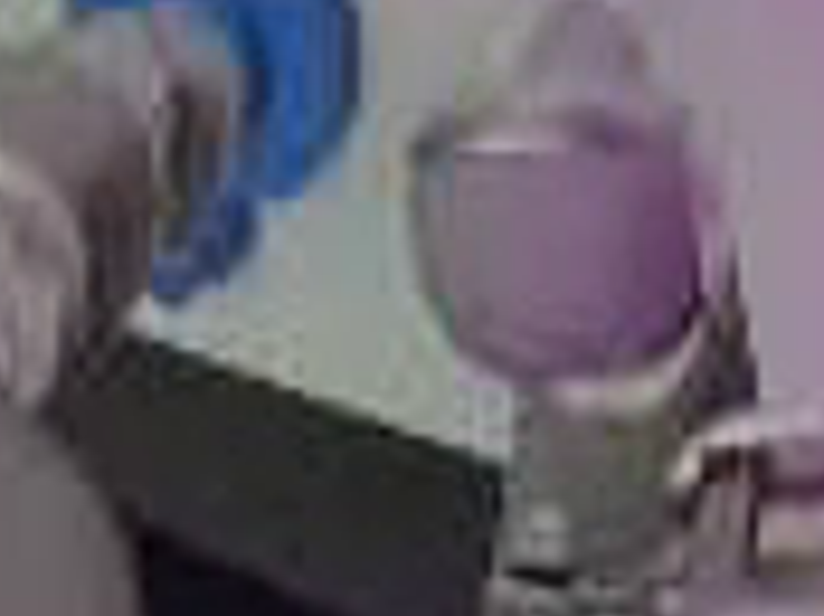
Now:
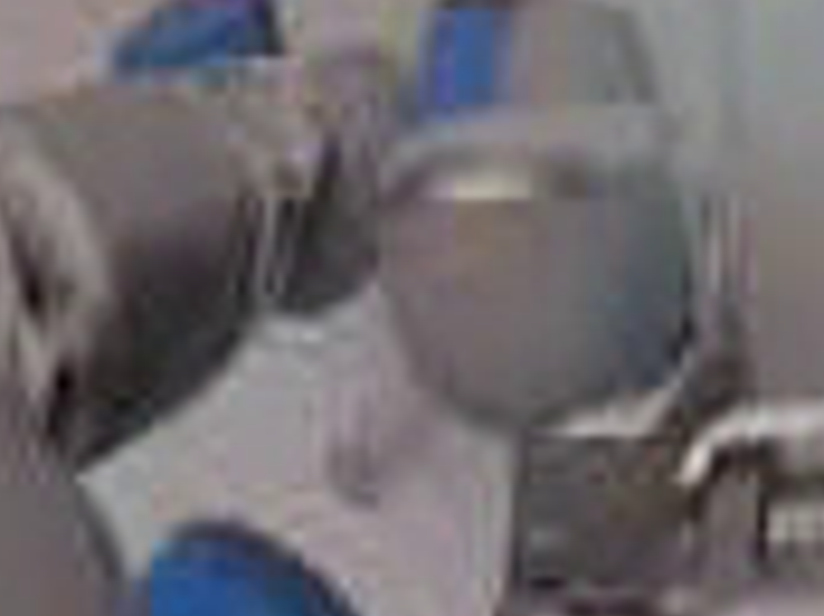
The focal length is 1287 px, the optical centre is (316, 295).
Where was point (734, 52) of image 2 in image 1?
out of view
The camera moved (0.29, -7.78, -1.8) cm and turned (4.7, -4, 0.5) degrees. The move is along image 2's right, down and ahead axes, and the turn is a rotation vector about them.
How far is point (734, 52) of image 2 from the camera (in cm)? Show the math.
Same point in image 1: out of view, so can't triangulate
Depth ≈ 12.9 cm
